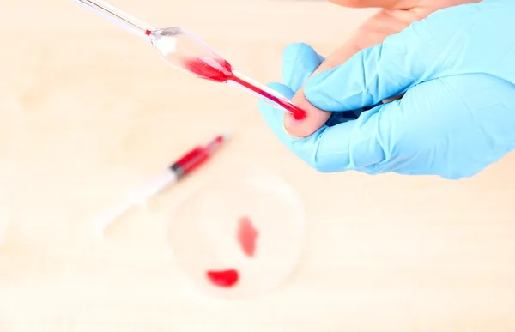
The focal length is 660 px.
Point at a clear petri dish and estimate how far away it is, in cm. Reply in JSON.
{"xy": [239, 234], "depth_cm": 40.7}
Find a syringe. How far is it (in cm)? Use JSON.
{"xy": [161, 181], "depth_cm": 40.9}
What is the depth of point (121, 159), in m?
0.419
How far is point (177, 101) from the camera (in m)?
0.433
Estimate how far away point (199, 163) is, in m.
0.417
